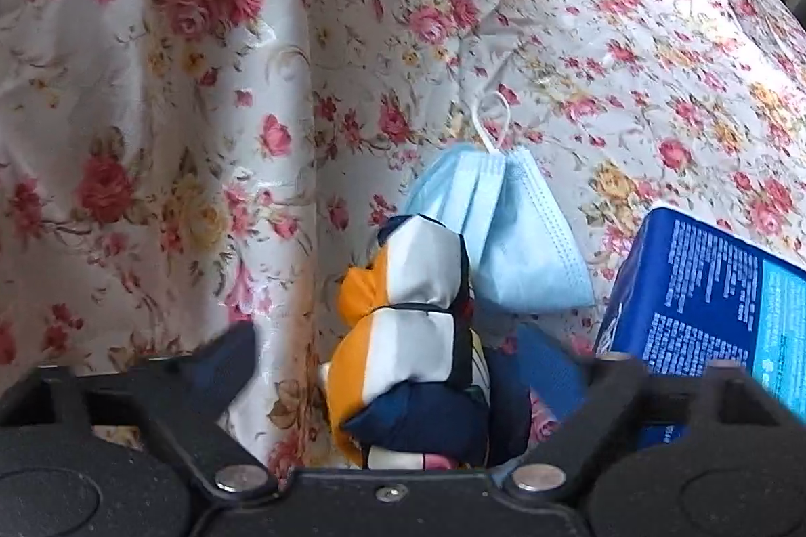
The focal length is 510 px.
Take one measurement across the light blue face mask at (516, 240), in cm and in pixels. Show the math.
Physical span ≈ 9.1 cm
Edge pixels: (439, 153), (576, 308)
Span in pixels = √((576 - 439)² + (308 - 153)²) = 207 px
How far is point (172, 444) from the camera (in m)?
0.07
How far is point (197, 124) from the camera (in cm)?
18.8
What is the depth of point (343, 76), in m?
0.25
